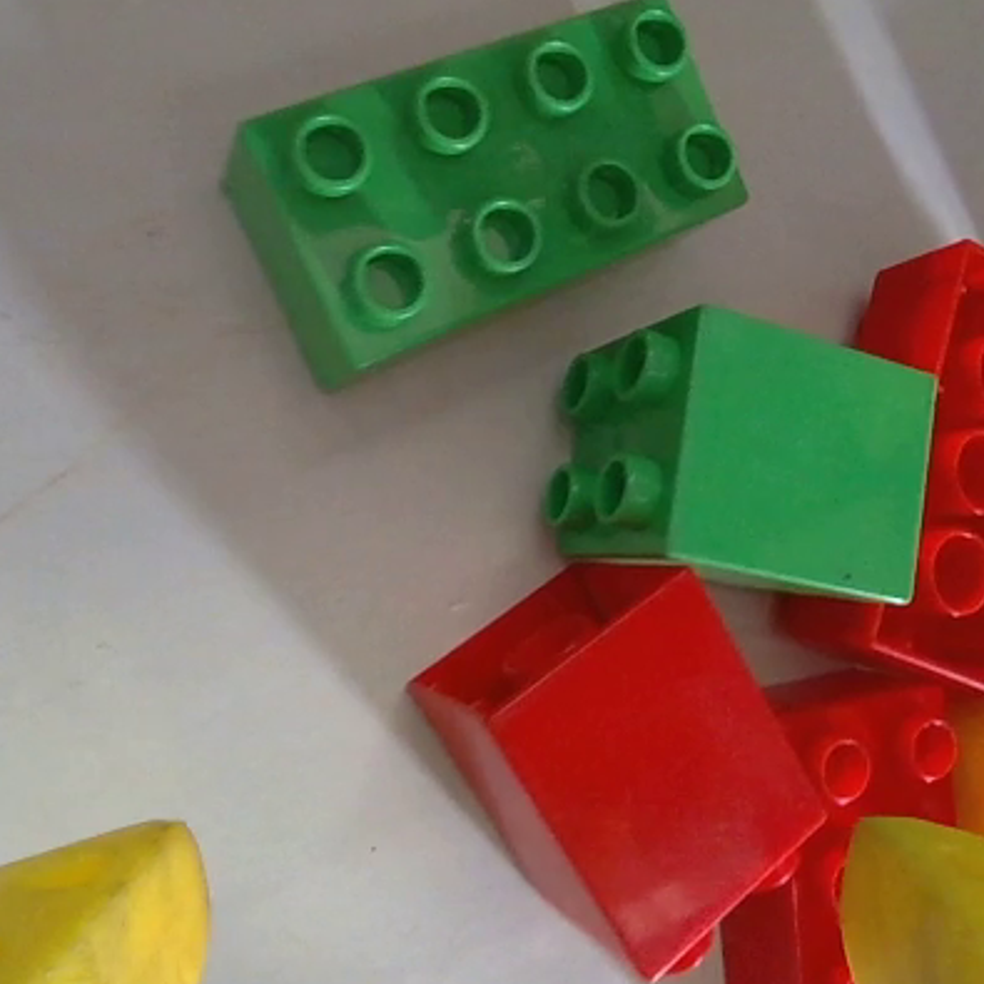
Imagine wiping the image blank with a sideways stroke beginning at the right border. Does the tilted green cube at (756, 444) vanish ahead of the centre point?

Yes

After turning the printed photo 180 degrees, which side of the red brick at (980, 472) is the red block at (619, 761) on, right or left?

Right

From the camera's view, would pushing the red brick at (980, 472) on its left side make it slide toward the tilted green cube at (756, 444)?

No

